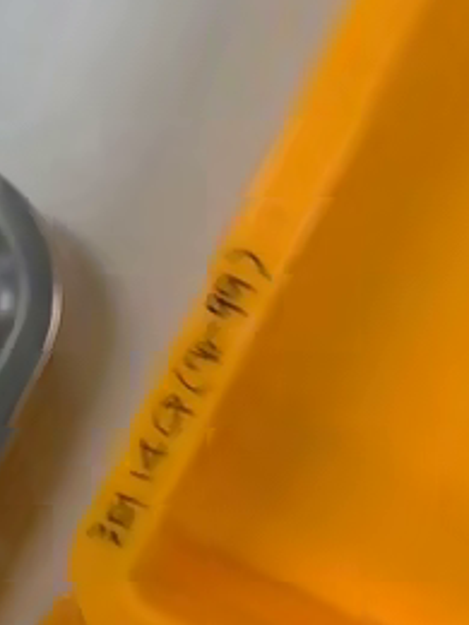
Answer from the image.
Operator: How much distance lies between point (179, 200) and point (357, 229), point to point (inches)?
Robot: Around 2.1 in.
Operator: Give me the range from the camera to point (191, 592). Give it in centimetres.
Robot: Around 25.0 cm.
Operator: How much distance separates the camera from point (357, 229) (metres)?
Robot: Around 0.288 m.
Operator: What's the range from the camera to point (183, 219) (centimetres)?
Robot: Around 28.8 cm.
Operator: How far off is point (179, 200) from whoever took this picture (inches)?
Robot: Around 11.3 in.
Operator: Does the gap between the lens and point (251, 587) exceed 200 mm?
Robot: Yes.
